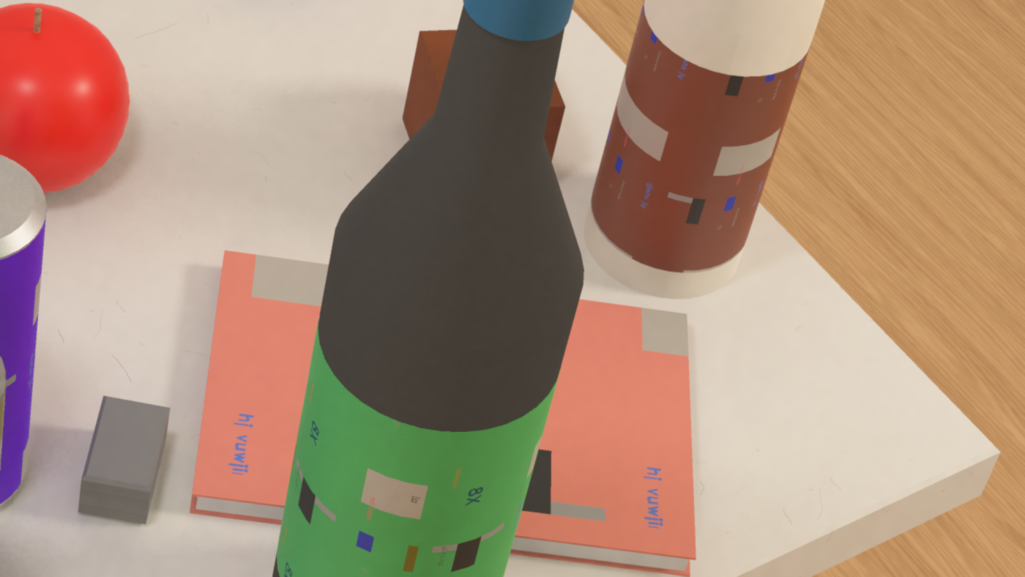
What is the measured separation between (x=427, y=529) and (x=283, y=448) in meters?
0.150

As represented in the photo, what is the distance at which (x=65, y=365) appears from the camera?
1016mm

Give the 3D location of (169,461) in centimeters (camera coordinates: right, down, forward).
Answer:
(-12.3, 6.2, 99.2)

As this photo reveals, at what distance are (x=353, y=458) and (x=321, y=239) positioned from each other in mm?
256

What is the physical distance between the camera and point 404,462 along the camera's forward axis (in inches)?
32.81

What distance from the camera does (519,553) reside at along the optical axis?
3.247 ft

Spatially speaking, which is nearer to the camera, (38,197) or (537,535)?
(38,197)

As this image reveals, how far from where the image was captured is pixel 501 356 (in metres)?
0.803

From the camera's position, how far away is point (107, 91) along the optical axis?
3.425 ft

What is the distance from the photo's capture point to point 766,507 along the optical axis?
1027 mm

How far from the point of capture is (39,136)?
3.381ft

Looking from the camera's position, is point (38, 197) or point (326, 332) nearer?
point (326, 332)

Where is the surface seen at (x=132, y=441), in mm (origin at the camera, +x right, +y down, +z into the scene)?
(-134, 54, 969)

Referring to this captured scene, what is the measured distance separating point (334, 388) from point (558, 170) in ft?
1.064

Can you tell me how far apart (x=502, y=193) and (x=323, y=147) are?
0.352 metres

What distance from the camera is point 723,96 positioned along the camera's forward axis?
40.20 inches

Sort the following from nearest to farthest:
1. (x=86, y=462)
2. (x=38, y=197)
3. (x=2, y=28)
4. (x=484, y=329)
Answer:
(x=484, y=329)
(x=38, y=197)
(x=86, y=462)
(x=2, y=28)

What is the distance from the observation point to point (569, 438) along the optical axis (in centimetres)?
102.0

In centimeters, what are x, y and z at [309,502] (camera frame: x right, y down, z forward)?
(-6.4, 6.8, 87.2)

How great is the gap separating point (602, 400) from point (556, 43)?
11.91 inches

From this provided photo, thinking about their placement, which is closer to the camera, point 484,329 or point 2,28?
point 484,329

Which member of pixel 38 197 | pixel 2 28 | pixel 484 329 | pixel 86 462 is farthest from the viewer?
pixel 2 28

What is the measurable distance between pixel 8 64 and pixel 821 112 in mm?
1413
